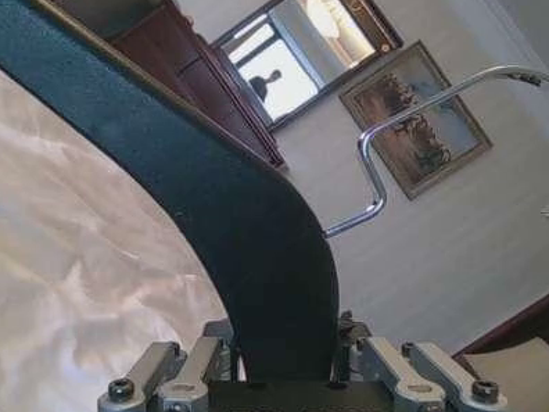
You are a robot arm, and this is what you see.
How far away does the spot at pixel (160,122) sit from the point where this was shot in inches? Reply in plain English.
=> It's 6.0 inches away.
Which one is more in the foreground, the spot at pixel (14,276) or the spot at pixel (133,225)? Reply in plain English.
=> It's the spot at pixel (14,276).
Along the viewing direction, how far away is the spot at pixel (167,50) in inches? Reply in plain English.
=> Estimated at 120.6 inches.
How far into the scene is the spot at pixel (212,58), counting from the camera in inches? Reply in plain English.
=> Estimated at 120.9 inches.
